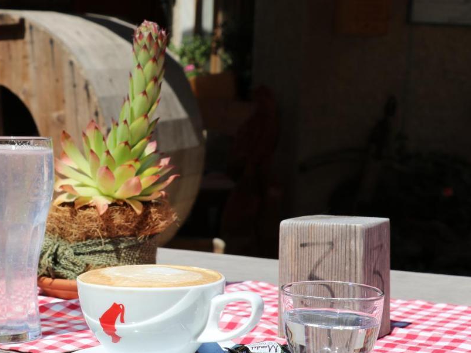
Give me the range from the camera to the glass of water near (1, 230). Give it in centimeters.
Around 104.1cm
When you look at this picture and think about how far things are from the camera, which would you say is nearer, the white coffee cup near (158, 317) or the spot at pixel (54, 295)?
The white coffee cup near (158, 317)
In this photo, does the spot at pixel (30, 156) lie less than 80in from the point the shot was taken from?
Yep
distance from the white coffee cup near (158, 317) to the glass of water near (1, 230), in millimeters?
Around 244mm
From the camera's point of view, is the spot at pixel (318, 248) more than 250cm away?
Nope
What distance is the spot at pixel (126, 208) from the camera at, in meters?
Around 1.191m
